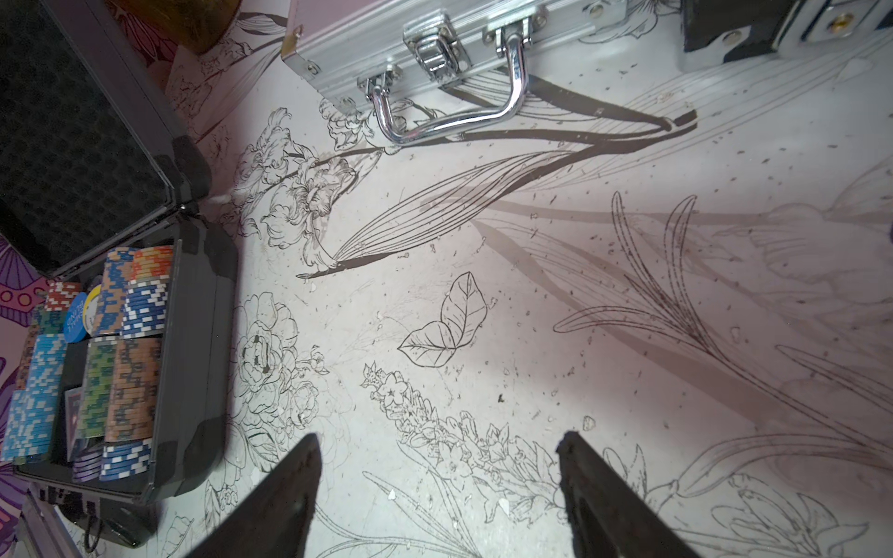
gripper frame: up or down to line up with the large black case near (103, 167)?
Up

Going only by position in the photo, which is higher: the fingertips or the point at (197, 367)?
The point at (197, 367)

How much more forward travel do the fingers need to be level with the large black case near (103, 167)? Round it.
~24 cm

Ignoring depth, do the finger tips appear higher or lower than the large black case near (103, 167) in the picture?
Lower

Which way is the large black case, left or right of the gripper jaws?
Left

